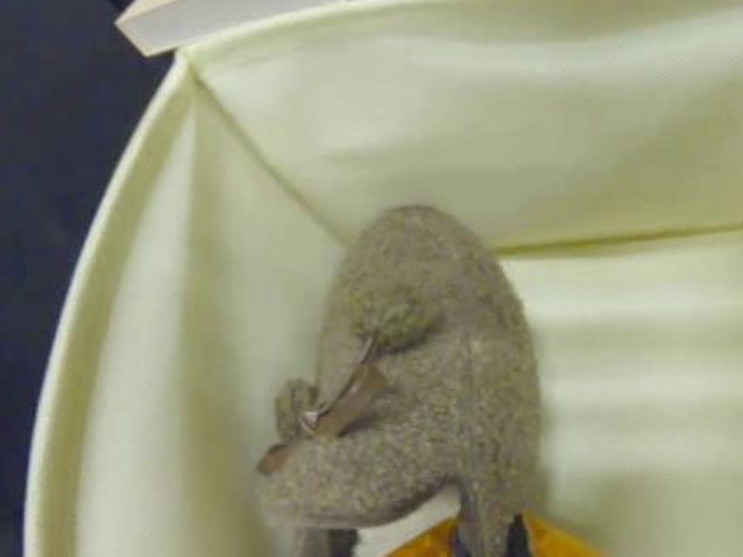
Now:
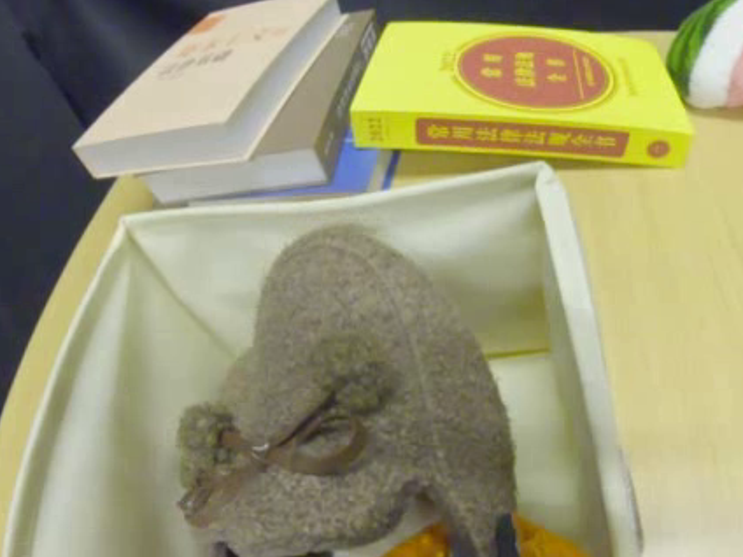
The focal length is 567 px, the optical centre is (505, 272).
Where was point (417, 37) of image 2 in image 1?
out of view
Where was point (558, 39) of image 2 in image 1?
out of view
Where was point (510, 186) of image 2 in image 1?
out of view
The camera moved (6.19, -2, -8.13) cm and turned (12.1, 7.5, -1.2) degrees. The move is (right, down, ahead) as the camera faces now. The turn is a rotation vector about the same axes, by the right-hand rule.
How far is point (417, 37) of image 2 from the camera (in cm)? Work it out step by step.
Same point in image 1: out of view, so can't triangulate
Depth ~ 47.2 cm
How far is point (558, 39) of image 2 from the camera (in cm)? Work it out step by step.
Same point in image 1: out of view, so can't triangulate
Depth ~ 49.2 cm
